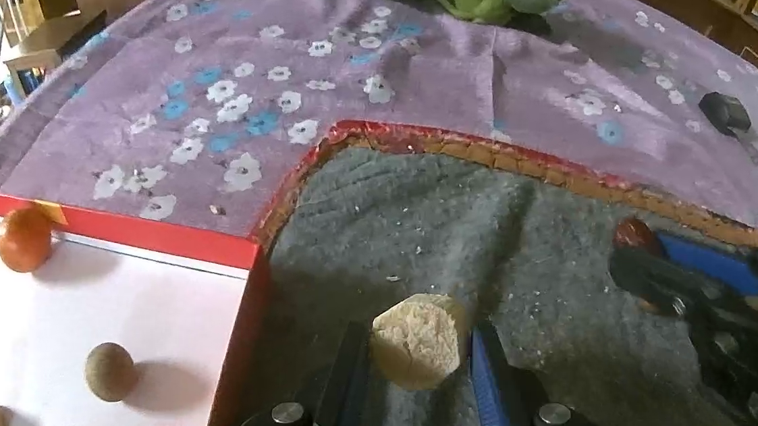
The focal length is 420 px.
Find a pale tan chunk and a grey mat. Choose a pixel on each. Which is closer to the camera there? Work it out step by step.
Pale tan chunk: at (418, 349), depth ~ 12.0 cm
Grey mat: at (424, 216), depth ~ 21.1 cm
Comparison: 12.0 < 21.1
Answer: pale tan chunk
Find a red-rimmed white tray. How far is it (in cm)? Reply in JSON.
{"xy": [154, 297], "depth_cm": 16.0}
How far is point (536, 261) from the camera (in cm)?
20.5
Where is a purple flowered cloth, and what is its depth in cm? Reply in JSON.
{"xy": [262, 94], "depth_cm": 26.1}
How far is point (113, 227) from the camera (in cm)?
16.0
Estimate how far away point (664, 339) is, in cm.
18.9
